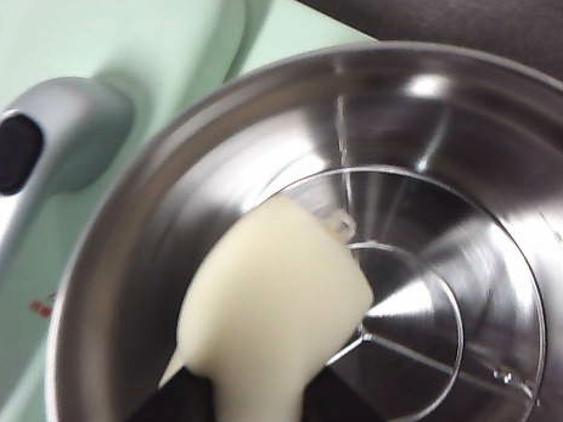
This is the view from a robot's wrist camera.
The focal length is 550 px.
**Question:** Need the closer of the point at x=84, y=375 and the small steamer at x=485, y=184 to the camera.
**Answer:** The point at x=84, y=375, it seems.

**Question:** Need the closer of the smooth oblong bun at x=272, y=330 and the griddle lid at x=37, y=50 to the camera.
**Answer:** The smooth oblong bun, it seems.

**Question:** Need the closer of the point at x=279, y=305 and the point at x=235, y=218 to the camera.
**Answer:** The point at x=279, y=305, it seems.

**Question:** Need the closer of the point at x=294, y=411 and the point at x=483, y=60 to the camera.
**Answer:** The point at x=294, y=411, it seems.

